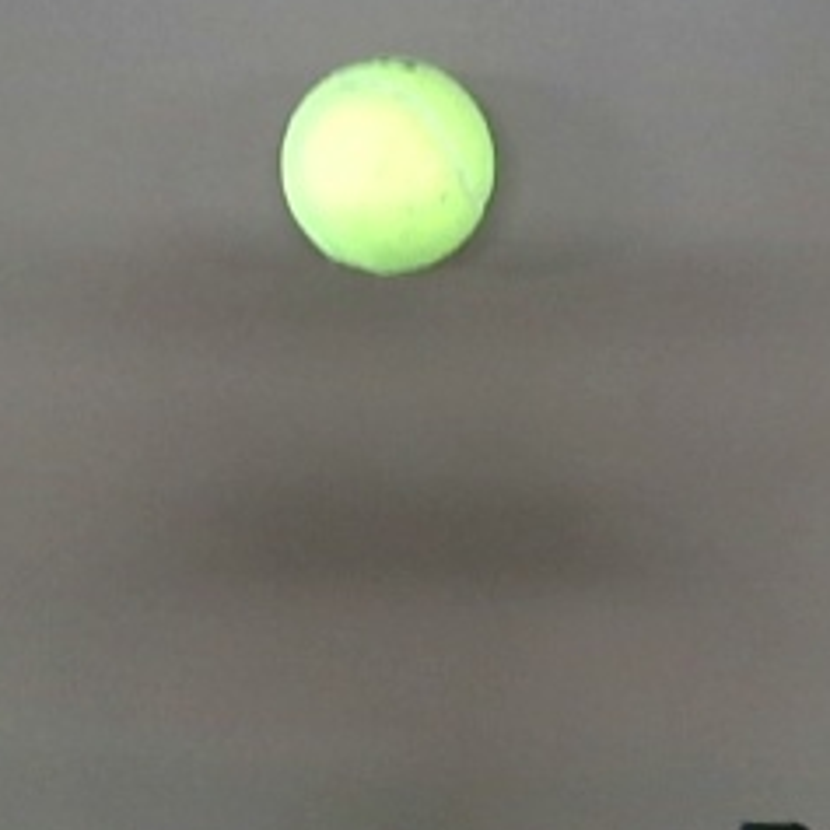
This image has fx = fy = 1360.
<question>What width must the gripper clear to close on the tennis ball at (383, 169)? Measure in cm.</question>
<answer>~6.6 centimeters.</answer>
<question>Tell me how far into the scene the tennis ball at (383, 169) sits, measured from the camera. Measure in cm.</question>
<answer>~39.8 centimeters.</answer>
